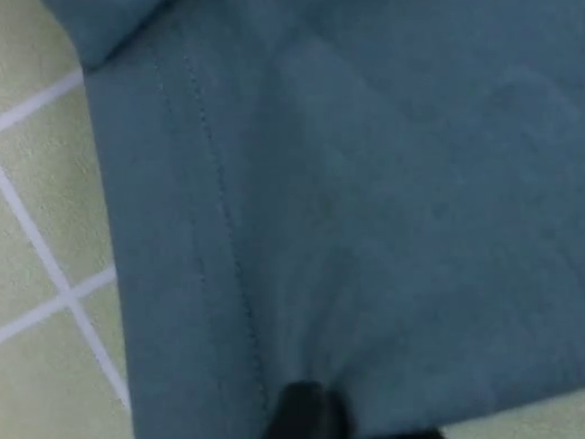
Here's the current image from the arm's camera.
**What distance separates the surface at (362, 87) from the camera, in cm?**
17.3

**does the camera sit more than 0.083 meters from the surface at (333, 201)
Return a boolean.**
True

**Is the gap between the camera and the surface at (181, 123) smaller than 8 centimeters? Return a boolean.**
False

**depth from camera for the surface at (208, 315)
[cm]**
18.2

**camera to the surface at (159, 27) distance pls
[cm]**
19.4

